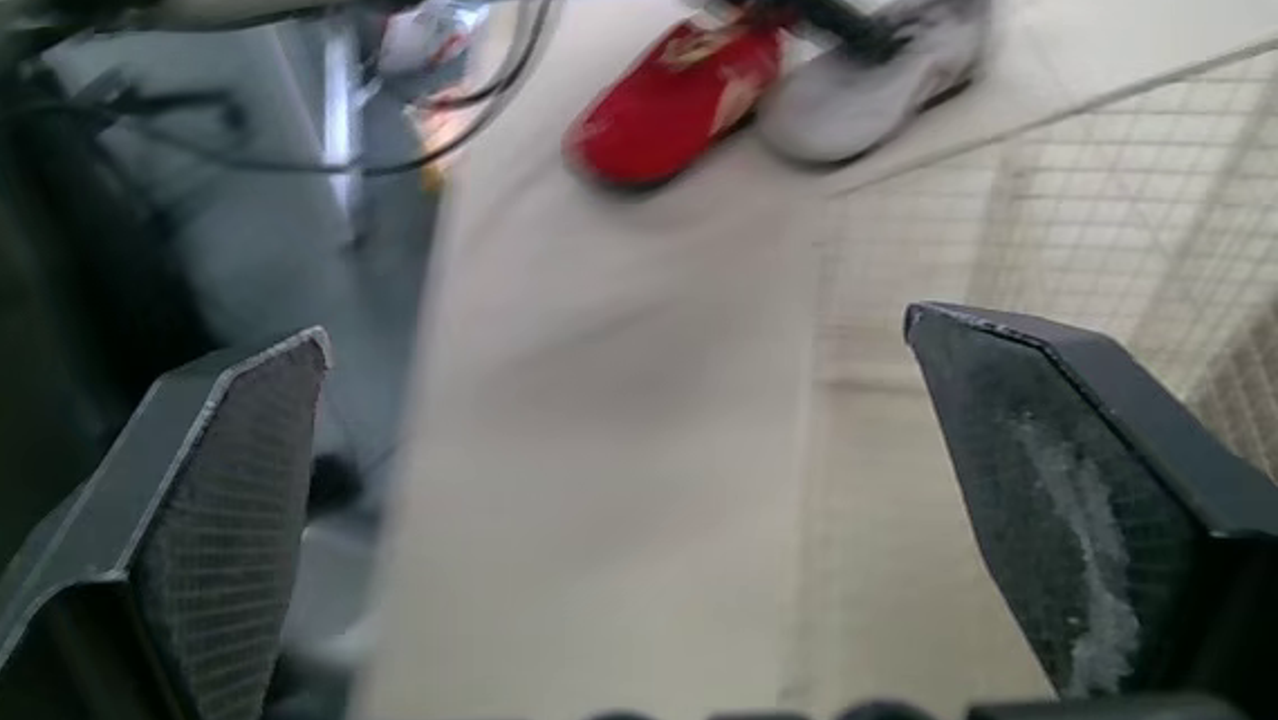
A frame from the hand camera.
Question: What is the longest dimension of the red shoe at pixel 698,86 in cm? Round it. Leave out the unit.
Answer: 13

